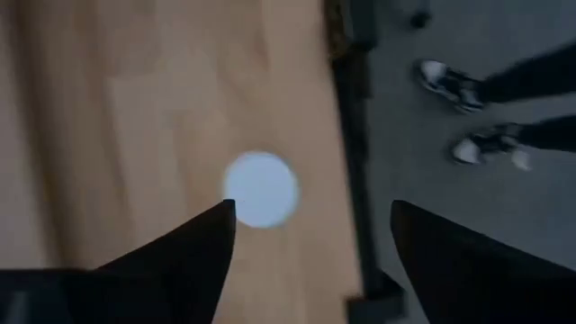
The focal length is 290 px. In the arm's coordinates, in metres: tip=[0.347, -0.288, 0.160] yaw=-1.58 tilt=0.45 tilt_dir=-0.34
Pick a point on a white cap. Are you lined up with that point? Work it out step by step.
White cap: at (261, 188)
Going straight down, the gripper lands at: (290, 204)
Error right in the picture ~ -0.018 m
Error up in the picture ~ 0.010 m
Picture right, in the arm's axes = (cos(yaw), sin(yaw)) = (cos(-1.58), sin(-1.58)) = (-0.009, -1.000)
Picture up, in the arm's axes = (-sin(yaw), cos(yaw)) = (1.000, -0.009)
Move = error right * picture right + error up * picture up = -0.018 * (-0.009, -1.000) + 0.010 * (1.000, -0.009) = (0.010, 0.018) m
Goal = tip + move = (0.347, -0.288) + (0.010, 0.018) = (0.357, -0.270) m
Distance to move = sqrt(0.010**2 + 0.018**2) = 0.021 m
Lined up (within 0.02 m)? 0.021 >= 0.02, so no
